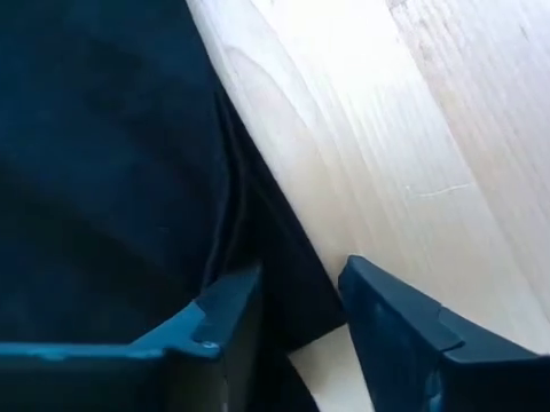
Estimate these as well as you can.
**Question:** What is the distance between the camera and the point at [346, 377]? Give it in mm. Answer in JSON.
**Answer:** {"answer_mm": 102}

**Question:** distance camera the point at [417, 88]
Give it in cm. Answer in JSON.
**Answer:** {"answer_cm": 10}

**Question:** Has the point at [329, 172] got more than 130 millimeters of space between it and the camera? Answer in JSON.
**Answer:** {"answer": false}

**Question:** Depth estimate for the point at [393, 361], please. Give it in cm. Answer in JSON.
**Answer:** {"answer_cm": 7}

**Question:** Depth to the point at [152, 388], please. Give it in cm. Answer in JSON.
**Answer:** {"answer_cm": 4}

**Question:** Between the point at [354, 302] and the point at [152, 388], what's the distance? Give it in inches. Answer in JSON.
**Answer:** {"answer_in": 3}

